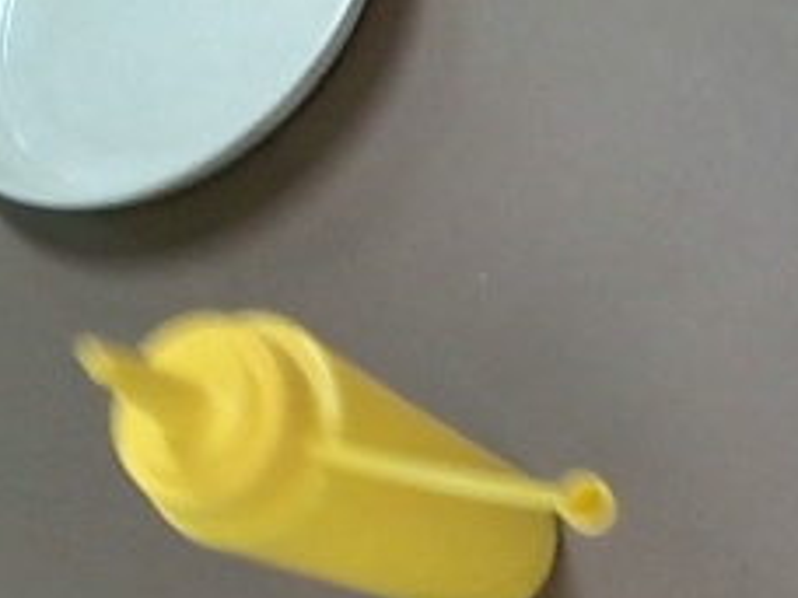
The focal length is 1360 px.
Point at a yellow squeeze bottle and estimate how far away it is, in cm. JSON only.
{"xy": [264, 445], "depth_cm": 26.5}
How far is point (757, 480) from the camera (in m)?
0.37
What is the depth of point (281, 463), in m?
0.27
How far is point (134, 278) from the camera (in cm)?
47.4
